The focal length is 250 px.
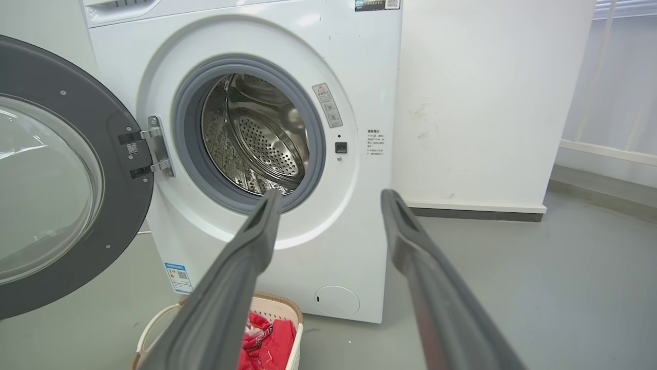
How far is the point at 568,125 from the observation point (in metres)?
1.219

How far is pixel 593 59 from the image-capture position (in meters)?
1.078

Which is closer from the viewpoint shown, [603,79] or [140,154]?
[140,154]

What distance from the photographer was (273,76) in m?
0.460

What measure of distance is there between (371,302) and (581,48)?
1050 mm

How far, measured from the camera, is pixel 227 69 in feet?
1.548

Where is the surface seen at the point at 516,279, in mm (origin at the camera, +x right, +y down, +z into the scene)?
(603, 308, 780)

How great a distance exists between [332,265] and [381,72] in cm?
42.0

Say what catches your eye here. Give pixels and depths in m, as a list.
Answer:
- washing machine door (111, 153): 0.484 m
- white wall (487, 102): 0.916 m
- white washing machine (360, 77): 0.416 m

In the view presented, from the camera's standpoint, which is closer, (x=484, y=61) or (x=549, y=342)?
(x=549, y=342)

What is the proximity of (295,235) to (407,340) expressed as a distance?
391 mm

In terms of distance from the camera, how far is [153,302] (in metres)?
0.767

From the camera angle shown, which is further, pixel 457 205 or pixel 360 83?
pixel 457 205

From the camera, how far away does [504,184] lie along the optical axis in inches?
40.04

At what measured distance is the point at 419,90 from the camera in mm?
947

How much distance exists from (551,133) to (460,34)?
19.66 inches

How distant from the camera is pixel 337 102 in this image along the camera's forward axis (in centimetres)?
45.7

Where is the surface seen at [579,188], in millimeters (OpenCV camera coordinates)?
(1245, 31, 1191)
